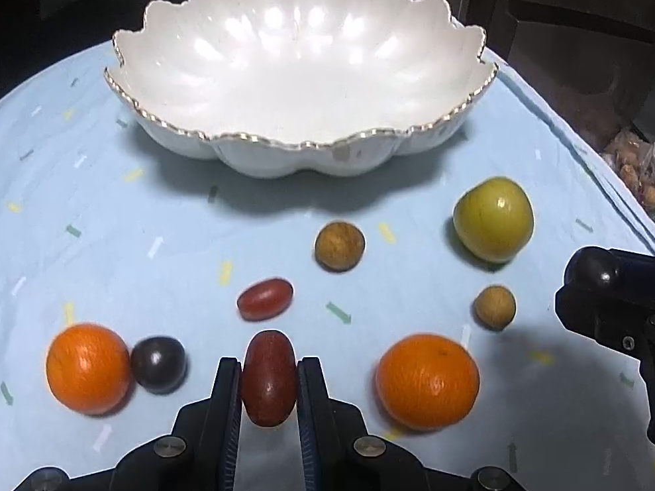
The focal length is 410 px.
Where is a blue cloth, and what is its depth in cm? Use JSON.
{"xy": [61, 213], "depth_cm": 26.0}
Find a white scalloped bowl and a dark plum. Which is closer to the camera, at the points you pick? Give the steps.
White scalloped bowl: at (206, 48), depth ≈ 33.1 cm
Dark plum: at (157, 364), depth ≈ 18.0 cm
Comparison: 18.0 < 33.1
Closer to the camera: dark plum
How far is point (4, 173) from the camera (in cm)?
28.9
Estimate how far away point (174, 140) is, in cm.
21.7
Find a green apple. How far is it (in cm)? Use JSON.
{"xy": [493, 218], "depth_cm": 18.9}
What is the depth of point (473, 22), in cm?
60.0
